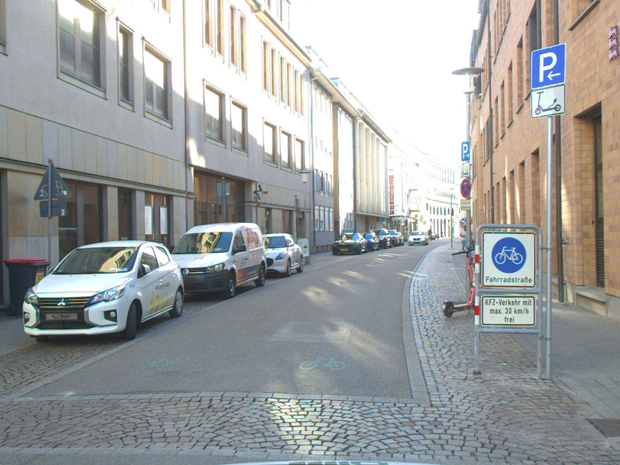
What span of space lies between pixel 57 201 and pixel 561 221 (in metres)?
10.4

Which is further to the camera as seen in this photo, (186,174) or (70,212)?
(186,174)

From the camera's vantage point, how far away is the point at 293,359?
772 cm

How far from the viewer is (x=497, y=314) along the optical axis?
695cm

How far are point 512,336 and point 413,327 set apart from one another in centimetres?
156

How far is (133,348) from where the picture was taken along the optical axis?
29.6ft

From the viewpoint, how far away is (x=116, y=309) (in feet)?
30.6

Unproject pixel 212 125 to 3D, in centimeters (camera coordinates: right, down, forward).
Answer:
(-393, -411, 2516)

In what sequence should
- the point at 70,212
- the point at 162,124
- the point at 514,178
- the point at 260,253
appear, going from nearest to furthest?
the point at 70,212 → the point at 260,253 → the point at 162,124 → the point at 514,178

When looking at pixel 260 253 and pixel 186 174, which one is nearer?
pixel 260 253

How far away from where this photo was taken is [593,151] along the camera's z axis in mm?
12183

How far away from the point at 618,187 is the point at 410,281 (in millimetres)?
8728

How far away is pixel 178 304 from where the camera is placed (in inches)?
475

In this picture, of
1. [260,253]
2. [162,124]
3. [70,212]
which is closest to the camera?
[70,212]

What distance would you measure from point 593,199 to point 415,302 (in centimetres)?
410

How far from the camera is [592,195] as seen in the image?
1219 cm

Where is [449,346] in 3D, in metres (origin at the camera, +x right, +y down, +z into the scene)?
(1.88, 1.47, 8.45)

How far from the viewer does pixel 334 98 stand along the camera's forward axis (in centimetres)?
4988

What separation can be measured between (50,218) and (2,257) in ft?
5.03

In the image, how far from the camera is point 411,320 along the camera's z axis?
10.9 metres

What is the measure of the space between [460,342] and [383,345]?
1116mm

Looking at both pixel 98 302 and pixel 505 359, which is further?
pixel 98 302

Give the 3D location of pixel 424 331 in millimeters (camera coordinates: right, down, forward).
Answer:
(1804, 1484, 9890)
